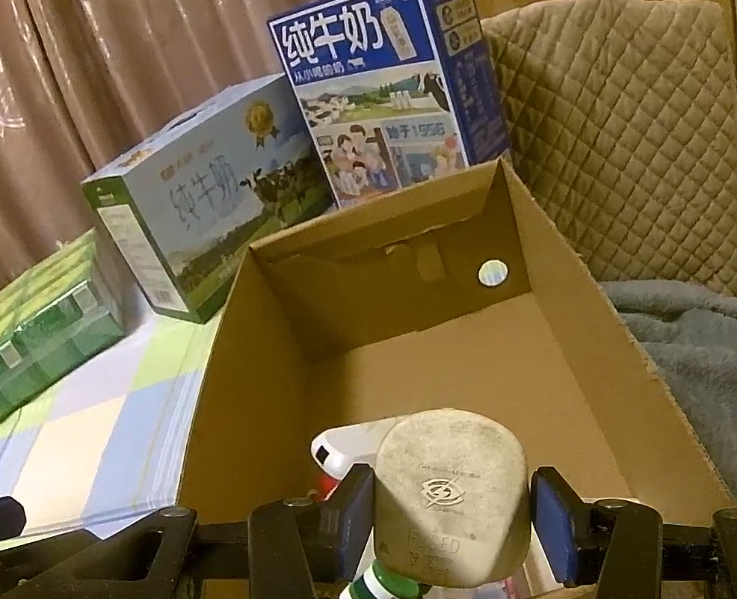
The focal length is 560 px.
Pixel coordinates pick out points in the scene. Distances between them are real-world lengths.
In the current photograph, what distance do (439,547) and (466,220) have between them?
340mm

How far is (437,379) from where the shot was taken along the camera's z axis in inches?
17.08

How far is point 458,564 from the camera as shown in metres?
0.118

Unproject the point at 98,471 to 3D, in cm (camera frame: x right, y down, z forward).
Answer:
(-27.8, 16.4, 49.7)

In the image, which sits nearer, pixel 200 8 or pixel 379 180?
pixel 379 180

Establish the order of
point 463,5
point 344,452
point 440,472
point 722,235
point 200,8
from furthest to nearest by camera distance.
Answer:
point 200,8 > point 722,235 > point 463,5 > point 344,452 > point 440,472

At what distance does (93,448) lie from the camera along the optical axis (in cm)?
53.2

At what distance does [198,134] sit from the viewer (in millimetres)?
608

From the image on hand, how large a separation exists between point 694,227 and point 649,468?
0.627 metres

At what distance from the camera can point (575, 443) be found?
336 millimetres

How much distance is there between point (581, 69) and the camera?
24.96 inches

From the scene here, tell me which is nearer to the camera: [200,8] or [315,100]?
[315,100]

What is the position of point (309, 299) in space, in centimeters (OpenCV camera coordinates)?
(-4.9, 0.0, 46.9)

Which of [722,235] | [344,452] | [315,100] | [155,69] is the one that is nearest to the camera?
[344,452]

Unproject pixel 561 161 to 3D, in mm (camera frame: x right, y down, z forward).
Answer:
(247, -184, 687)

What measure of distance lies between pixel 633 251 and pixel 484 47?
37.2 centimetres

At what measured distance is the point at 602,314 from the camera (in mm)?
249

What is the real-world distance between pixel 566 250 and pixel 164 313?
1.813 ft

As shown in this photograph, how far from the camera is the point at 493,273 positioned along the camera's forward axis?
0.467m

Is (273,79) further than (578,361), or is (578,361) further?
(273,79)

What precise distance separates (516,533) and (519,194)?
1.000 feet

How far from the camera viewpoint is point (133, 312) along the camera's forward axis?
751 millimetres

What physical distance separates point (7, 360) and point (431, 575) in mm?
710
